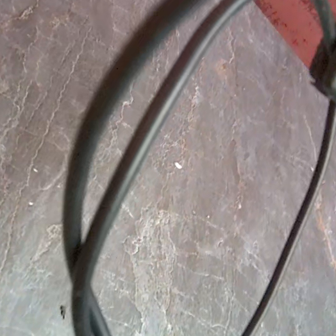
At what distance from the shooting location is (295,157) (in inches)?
17.09

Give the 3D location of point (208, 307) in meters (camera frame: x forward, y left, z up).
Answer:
(0.278, -0.024, -0.084)

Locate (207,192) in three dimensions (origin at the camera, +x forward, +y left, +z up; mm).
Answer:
(320, -26, -18)

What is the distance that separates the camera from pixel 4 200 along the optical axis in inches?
8.09

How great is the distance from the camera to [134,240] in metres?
0.256

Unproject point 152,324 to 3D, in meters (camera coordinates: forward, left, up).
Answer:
(0.241, 0.010, -0.083)

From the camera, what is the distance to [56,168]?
234mm

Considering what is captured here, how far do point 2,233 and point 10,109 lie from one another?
0.066 m

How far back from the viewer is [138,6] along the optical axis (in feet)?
1.137

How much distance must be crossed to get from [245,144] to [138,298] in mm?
183

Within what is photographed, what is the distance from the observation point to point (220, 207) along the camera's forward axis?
324 mm

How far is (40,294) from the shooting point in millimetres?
201

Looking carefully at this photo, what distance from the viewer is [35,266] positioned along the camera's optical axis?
204 millimetres

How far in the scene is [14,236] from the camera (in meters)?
0.203
